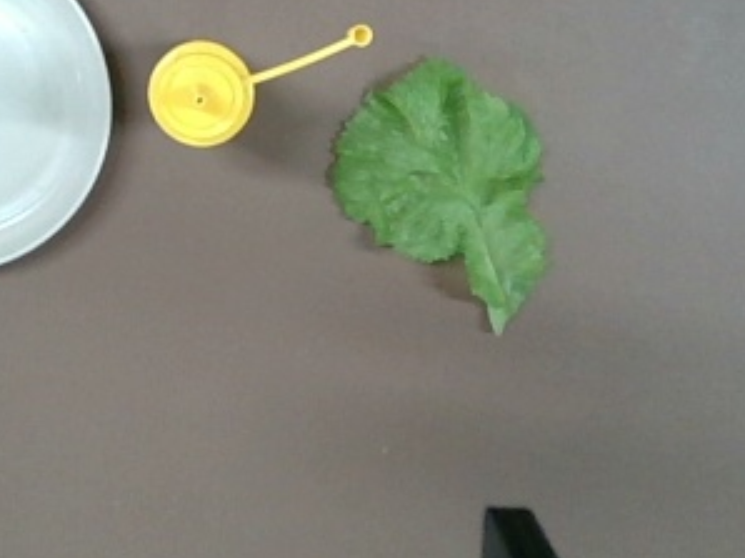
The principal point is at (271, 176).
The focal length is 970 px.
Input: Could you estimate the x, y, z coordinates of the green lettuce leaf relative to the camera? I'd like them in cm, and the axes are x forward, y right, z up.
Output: (57.8, 10.1, 1.1)
